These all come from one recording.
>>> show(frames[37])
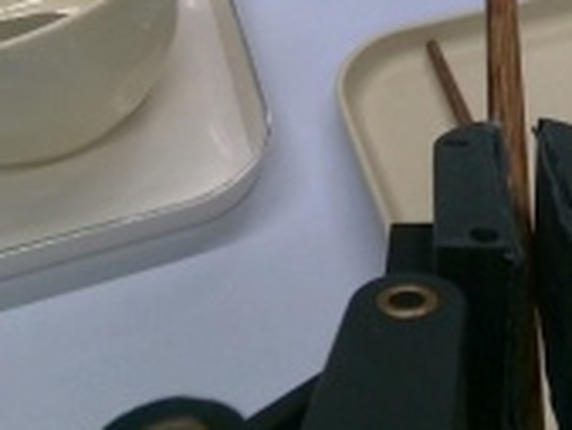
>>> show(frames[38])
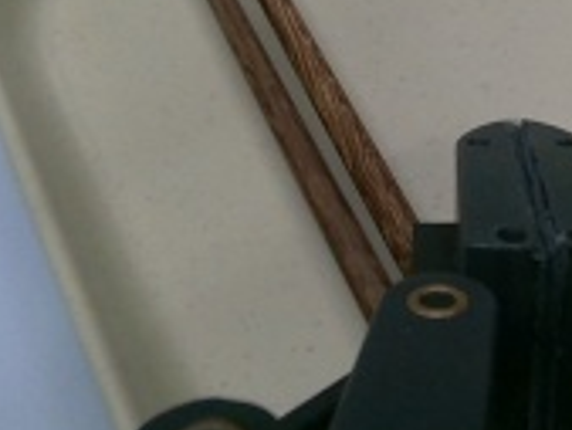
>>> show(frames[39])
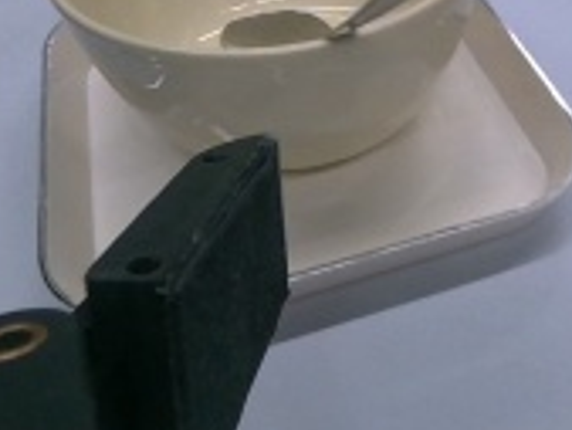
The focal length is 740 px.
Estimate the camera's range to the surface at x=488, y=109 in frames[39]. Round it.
24 cm.

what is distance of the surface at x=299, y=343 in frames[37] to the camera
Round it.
21 cm.

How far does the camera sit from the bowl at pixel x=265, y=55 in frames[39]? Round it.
16 cm.

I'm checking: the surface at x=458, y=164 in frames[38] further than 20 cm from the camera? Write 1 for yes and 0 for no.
0

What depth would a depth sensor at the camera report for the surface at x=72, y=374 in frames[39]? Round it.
7 cm.

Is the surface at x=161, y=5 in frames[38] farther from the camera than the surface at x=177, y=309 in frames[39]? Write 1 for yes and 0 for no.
1

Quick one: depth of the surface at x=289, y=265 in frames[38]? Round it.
12 cm.

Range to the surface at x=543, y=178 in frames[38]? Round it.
8 cm.

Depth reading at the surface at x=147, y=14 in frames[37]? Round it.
23 cm.

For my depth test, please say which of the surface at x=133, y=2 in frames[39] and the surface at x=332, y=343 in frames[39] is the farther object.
The surface at x=133, y=2 in frames[39].

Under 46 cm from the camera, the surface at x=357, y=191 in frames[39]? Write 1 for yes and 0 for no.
1

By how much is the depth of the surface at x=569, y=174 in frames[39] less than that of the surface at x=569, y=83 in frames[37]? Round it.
6 cm.

